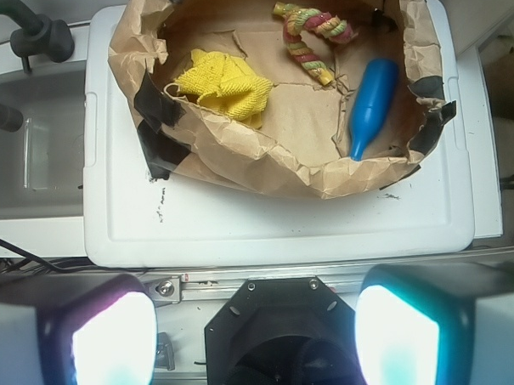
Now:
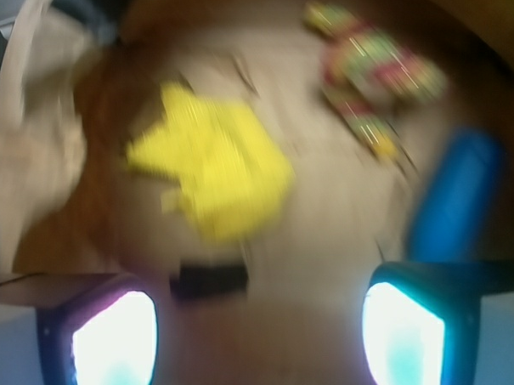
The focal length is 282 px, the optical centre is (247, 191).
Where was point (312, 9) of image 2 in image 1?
[276, 7]
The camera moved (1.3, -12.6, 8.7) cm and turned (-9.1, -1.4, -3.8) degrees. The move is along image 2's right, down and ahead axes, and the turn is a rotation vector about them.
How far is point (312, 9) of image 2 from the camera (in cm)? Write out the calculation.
In image 1: (276, 7)
Lens distortion: too large to triangulate
Depth by eye ~ 17.2 cm
